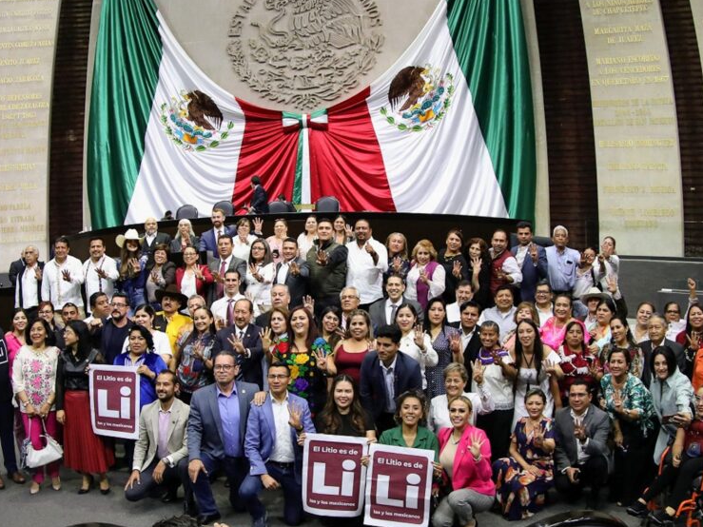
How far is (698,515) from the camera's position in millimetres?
5450

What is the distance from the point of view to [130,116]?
570 inches

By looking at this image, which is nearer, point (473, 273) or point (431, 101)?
point (473, 273)

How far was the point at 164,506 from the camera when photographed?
6.32 meters

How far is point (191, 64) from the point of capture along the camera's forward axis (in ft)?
48.1

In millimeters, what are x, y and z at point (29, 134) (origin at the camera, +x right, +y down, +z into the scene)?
(-5810, -2321, 15030)

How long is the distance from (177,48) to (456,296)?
9069 mm

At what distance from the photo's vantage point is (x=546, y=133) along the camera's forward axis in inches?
578

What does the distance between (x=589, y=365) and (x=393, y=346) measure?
152 cm

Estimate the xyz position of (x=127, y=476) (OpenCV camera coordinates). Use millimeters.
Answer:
(-1880, 1788, 6976)

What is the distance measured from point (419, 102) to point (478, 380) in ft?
28.1

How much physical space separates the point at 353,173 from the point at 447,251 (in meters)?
5.98

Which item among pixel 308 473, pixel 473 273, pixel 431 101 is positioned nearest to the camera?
pixel 308 473

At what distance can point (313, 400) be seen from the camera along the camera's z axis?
21.3 feet

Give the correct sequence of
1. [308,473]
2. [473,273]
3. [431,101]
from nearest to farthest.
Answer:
[308,473], [473,273], [431,101]

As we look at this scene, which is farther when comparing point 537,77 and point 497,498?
point 537,77

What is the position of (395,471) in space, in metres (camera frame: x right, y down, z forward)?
(0.29, 1.38, 5.55)

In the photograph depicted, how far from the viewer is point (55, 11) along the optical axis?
15197 millimetres

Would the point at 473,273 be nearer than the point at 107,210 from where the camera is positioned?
Yes

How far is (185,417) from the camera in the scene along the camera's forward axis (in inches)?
247

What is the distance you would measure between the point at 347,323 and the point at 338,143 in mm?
7788

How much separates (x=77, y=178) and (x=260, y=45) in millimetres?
4129

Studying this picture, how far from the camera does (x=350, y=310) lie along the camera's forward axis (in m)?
7.01
